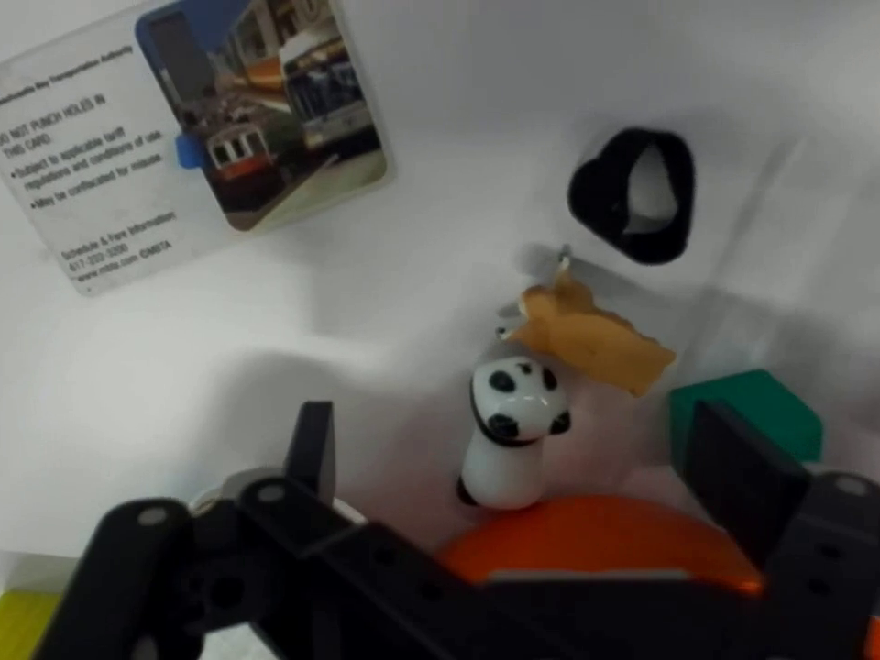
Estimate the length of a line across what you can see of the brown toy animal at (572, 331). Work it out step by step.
Actual span ~ 4.3 cm
Edge pixels: (524, 291), (646, 392)
Apparent span = sqrt((646 - 524)**2 + (392 - 291)**2) = 158 px
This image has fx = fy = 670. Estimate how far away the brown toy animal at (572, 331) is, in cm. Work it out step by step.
Depth = focal length * actual span / apparent span = 670 * 4.3 / 158 = 18.2 cm
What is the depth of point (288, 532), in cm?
10.5
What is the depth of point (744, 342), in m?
0.193
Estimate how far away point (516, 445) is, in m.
0.182
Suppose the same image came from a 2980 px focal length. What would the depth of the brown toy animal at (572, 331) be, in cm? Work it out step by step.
Depth = focal length * actual span / apparent span = 2980 * 4.3 / 158 = 81.1 cm
